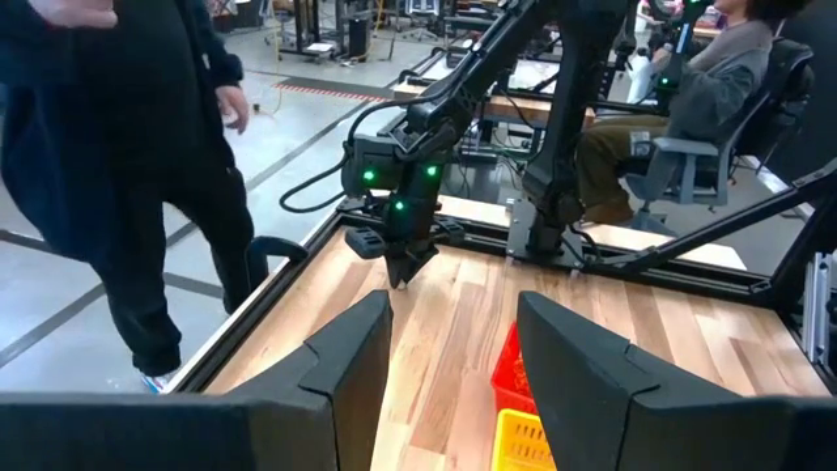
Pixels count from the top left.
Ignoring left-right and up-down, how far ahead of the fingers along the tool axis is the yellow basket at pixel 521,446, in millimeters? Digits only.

229

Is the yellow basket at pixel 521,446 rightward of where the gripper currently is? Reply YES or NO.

YES.

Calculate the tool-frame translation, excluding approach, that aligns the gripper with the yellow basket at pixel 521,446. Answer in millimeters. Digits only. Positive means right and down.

[89, 284]

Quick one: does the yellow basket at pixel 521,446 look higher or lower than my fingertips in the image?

Lower.

